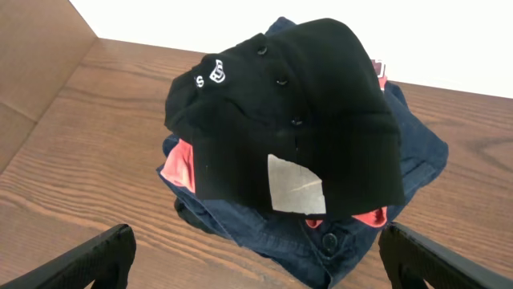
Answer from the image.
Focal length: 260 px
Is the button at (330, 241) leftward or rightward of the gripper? From what I can see, right.
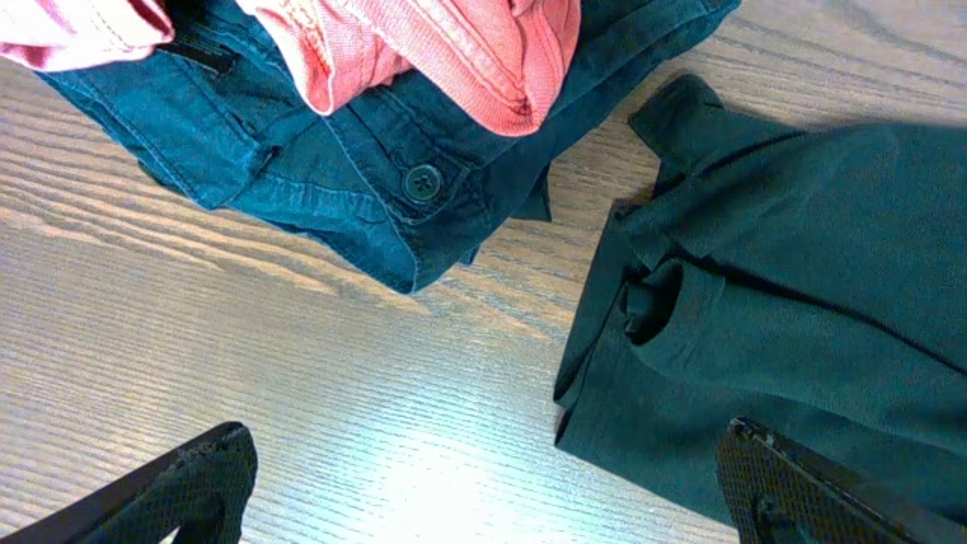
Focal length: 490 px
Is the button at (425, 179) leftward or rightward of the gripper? From what I can see, left.
